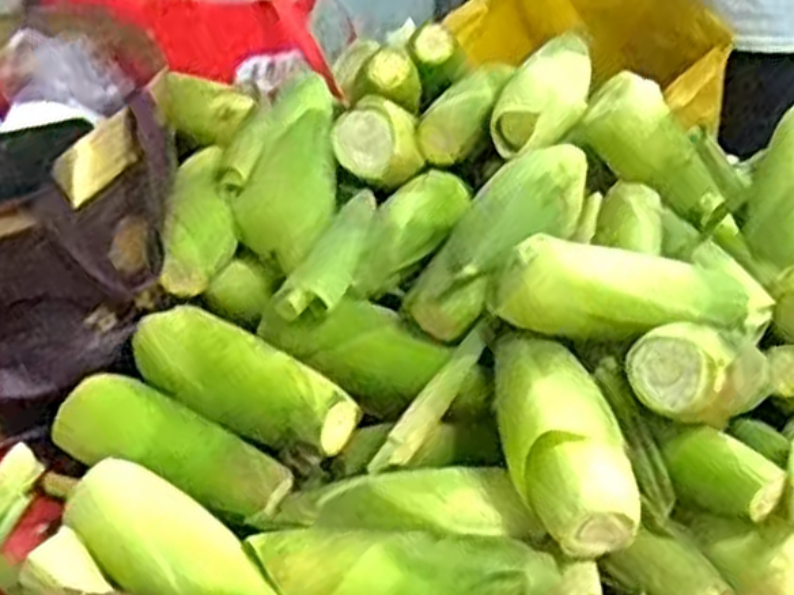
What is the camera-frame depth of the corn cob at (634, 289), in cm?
83.1
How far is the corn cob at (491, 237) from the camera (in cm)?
88.7
